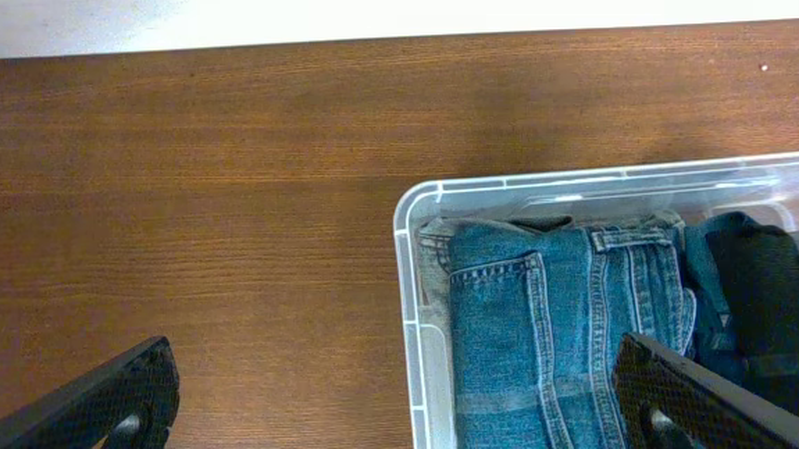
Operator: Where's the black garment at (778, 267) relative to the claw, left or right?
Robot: right
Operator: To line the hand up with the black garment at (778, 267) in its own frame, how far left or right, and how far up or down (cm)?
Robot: right by 25.3cm and down by 9.9cm
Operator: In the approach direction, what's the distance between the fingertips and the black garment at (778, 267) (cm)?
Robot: 17.6cm
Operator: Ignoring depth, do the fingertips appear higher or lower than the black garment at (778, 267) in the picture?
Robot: lower
